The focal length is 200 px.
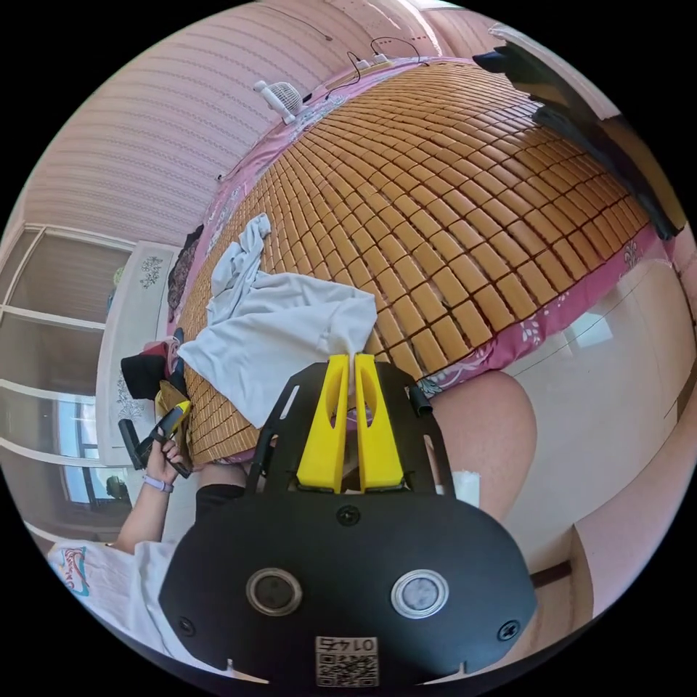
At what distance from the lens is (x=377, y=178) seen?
21.8cm

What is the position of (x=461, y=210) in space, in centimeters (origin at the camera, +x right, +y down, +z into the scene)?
(11.4, -14.6, 15.7)

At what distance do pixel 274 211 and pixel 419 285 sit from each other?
15.71 inches

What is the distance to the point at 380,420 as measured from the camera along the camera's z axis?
7.6cm

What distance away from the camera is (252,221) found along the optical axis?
1.267ft

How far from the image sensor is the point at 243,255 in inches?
15.04

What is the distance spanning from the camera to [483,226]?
14.5 cm

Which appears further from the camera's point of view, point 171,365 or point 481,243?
point 171,365

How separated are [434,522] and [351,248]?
26.0 centimetres

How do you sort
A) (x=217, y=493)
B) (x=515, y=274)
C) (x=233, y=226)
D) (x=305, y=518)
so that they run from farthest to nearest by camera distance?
(x=233, y=226) > (x=217, y=493) > (x=515, y=274) > (x=305, y=518)

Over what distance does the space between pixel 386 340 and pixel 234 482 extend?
545mm

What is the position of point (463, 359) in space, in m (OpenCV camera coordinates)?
(0.103, 0.004, 0.168)

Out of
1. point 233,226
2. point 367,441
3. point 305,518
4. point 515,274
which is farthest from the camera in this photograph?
point 233,226

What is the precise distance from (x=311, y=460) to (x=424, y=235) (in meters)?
0.217

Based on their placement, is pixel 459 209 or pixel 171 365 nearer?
pixel 459 209

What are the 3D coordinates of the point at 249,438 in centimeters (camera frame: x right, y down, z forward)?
(-18.0, 14.9, 32.4)

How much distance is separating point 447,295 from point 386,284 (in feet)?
0.209

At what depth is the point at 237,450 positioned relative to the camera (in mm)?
357

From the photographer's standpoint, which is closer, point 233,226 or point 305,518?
point 305,518

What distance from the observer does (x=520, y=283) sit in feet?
0.417

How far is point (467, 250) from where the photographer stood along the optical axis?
154 mm

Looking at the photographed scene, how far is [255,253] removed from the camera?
1.200ft
